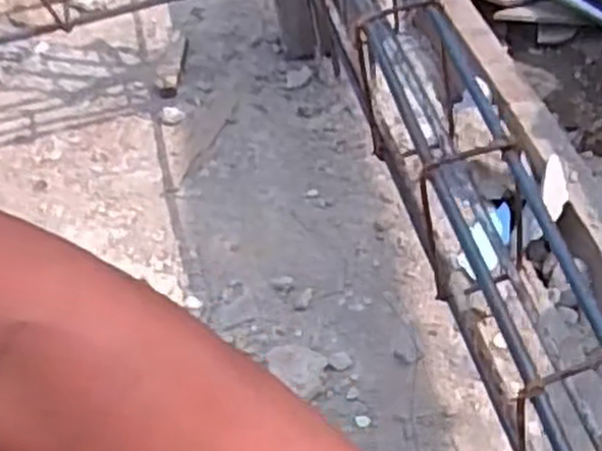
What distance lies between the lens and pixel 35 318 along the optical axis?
12.60 inches

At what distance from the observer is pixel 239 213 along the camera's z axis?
0.999m

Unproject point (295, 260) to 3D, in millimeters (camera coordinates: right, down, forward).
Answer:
(-1, 39, 921)

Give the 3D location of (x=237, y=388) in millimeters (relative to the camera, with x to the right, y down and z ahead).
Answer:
(-24, 69, 356)

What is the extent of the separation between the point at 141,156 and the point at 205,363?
753 mm

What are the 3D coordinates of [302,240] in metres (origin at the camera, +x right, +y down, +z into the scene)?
(0.006, 0.018, 0.944)

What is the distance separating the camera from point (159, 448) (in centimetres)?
33.4

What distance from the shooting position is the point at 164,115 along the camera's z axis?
1.108 meters

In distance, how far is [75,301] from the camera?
0.327 metres

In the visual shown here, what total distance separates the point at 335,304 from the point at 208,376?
1.772 feet

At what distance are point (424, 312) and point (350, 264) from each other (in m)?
0.107

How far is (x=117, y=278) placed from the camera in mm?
347

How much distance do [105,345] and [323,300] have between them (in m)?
0.572

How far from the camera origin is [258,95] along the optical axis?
1.111m

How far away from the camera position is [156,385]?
333 millimetres

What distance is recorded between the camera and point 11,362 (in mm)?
319
